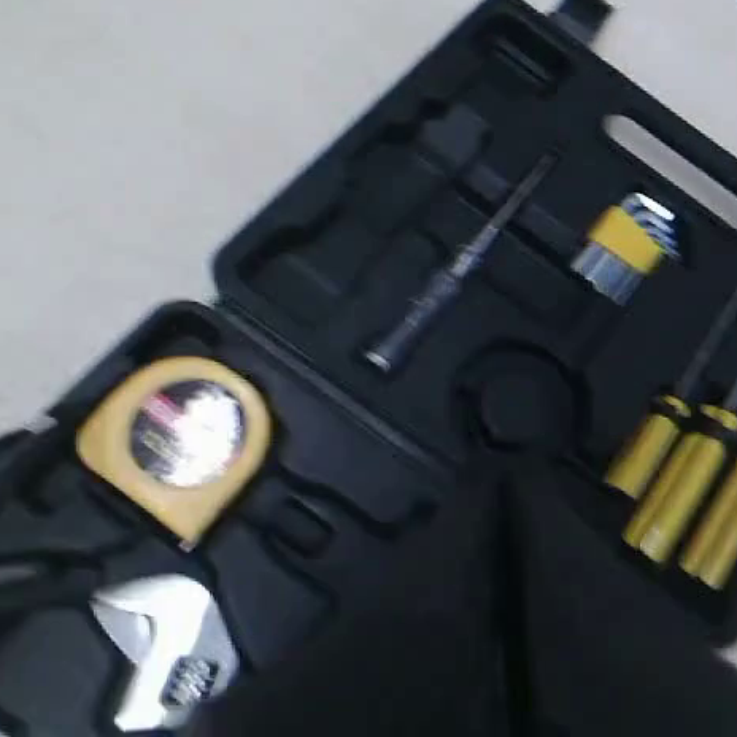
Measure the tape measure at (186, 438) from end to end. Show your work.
Actual size ≈ 6.1 cm
Edges: (119, 386), (246, 485)
Size in pixels = √((246 - 119)² + (485 - 386)²) = 161 px
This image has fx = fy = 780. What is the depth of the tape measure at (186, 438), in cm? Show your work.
Depth = focal length × actual size / size in pixels = 780 × 6.1 / 161 = 29.6 cm
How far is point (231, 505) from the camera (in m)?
0.30
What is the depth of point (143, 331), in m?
0.31
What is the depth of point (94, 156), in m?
0.36
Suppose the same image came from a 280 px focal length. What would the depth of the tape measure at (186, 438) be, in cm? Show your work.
Depth = focal length × actual size / size in pixels = 280 × 6.1 / 161 = 10.6 cm
